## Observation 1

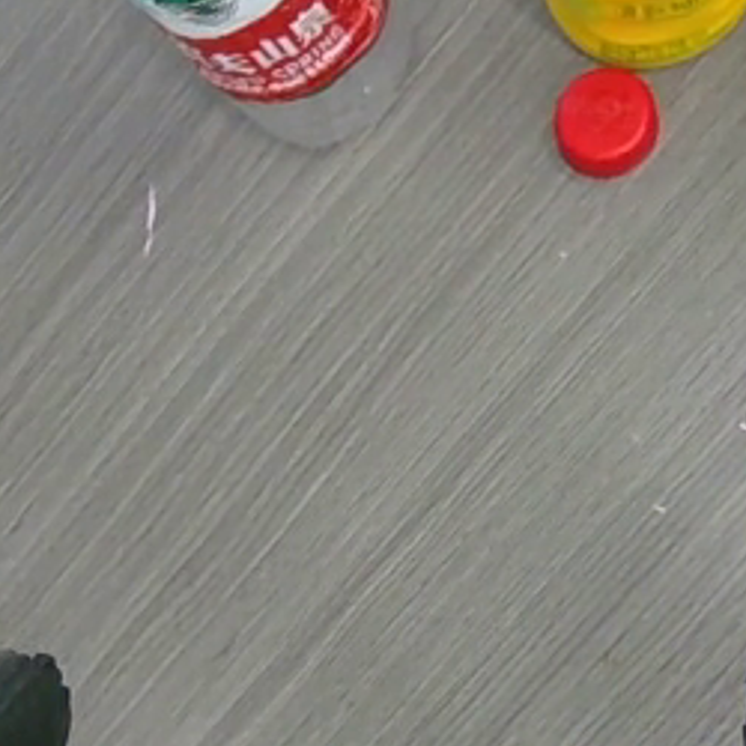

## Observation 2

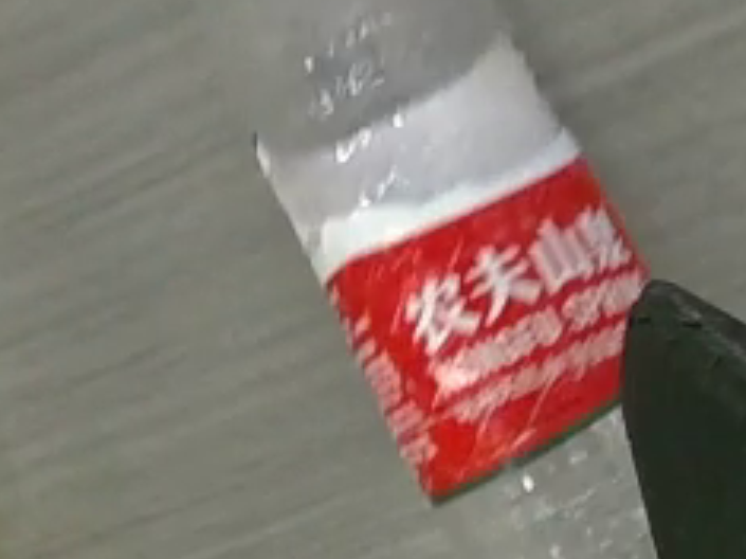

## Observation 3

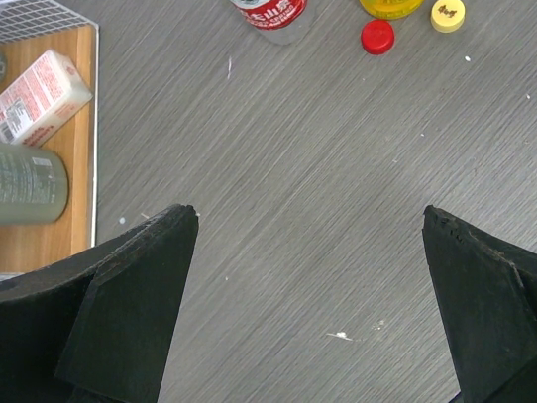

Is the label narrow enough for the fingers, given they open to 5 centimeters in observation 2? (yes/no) No
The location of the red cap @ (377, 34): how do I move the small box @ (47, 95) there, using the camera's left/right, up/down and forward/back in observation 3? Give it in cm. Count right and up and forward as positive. (35.7, 4.5, -6.3)
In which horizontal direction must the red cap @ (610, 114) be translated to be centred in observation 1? left
